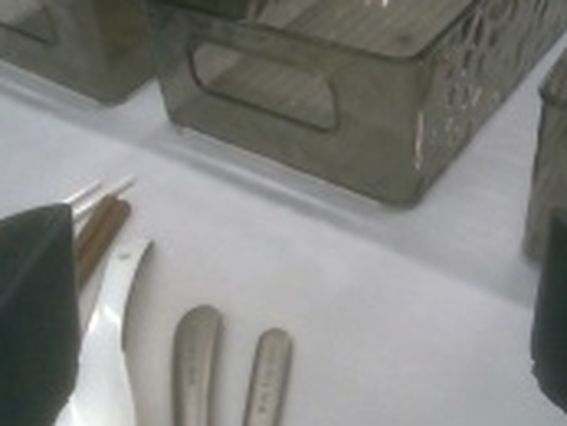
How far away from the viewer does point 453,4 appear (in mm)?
447

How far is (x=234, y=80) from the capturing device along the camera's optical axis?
0.329 metres

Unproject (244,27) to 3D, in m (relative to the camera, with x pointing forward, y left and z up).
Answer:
(0.300, 0.017, 0.078)

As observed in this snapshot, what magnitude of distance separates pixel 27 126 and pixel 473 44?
247 millimetres

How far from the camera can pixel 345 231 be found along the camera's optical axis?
312mm

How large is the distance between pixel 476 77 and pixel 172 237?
0.154 m

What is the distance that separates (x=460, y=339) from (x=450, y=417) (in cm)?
3.3

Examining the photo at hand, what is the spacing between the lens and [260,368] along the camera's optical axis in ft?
0.856

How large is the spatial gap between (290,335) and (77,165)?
0.162 metres

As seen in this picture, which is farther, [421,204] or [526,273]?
[421,204]

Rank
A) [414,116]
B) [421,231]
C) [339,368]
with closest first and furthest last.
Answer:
[339,368] → [414,116] → [421,231]

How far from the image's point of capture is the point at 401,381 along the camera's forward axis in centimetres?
25.5

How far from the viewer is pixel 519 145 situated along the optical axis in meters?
0.341

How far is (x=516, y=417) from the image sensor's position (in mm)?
241

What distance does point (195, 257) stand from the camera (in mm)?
310

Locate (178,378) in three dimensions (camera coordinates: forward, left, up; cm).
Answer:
(26.0, 3.9, -6.1)

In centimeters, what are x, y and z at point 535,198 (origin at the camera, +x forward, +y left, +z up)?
(26.9, -9.3, 0.6)

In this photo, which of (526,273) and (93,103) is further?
(93,103)

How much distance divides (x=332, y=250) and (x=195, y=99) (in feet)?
0.368

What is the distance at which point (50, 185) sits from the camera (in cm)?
35.9

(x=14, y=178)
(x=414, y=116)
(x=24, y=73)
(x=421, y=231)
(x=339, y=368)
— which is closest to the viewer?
(x=339, y=368)

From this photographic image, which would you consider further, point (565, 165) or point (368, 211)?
point (368, 211)

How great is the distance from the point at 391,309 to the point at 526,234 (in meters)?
0.061
